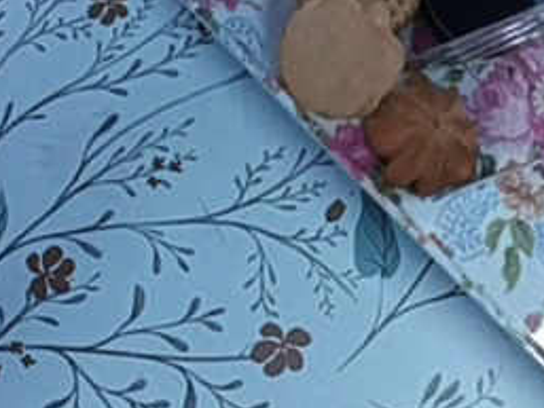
Q: Less than 40 centimetres from the camera: is that where the surface at <24, 132> is? Format: JSON
A: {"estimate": true}
Q: Less than 12 centimetres from the camera: is that where the surface at <77, 1> is? Format: JSON
A: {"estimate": false}
Q: Less than 40 centimetres from the camera: is that where the surface at <9, 197> is? Format: JSON
A: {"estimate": true}
Q: Less than 10 centimetres from the camera: is that where the surface at <168, 77> is? Format: JSON
A: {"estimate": false}
Q: Less than 60 centimetres from the camera: is that where the surface at <360, 390> is? Format: JSON
A: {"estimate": true}
Q: Less than 30 centimetres from the camera: is that where the surface at <64, 155> is? Format: JSON
A: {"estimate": true}
Q: What's the camera's distance to the surface at <519, 134>, in centimetres? Round it. Format: JSON
A: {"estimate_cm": 26}
Q: What is the Euclidean distance between the surface at <64, 155> and the surface at <360, 390>, in centimetres? Round it. Format: JSON
A: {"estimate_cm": 12}
